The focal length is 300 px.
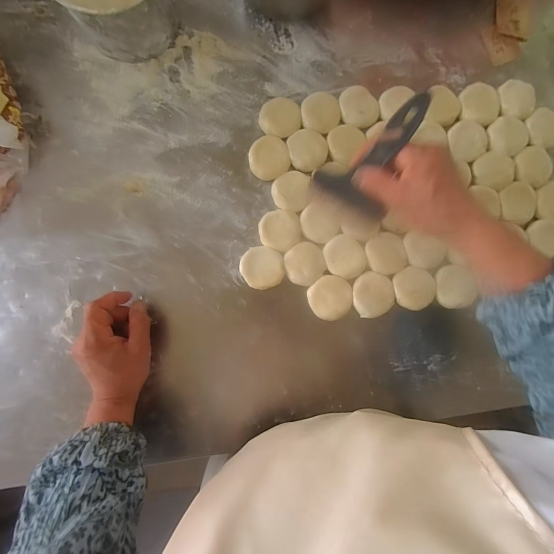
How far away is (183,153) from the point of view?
42.7 cm

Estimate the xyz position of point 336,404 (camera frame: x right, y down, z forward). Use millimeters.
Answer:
(82, 177, 420)

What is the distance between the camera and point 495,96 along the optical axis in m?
0.431

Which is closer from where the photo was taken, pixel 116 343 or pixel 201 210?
pixel 116 343

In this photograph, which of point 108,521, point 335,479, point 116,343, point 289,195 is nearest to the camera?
point 335,479

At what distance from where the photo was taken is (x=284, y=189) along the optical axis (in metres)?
0.415

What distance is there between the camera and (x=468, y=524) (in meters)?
0.162

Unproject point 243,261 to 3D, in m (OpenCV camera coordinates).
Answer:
(-0.046, -0.021, 0.414)

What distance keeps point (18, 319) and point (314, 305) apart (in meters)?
0.412

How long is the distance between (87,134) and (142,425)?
16.17 inches

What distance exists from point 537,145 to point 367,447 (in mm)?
491

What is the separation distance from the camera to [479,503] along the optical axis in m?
0.171

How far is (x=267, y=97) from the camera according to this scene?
0.438m

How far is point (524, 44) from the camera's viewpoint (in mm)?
462

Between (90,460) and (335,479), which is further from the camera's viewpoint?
(90,460)

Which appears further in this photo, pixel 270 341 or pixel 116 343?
pixel 270 341

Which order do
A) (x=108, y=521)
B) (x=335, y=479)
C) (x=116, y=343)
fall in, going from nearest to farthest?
1. (x=335, y=479)
2. (x=108, y=521)
3. (x=116, y=343)

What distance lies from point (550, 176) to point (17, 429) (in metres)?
0.816

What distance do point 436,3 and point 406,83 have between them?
12.9cm

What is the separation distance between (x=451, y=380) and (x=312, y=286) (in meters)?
0.233

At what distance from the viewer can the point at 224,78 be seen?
433 millimetres

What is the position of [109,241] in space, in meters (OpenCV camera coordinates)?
(-0.234, -0.050, 0.421)

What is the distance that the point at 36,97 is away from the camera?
420mm
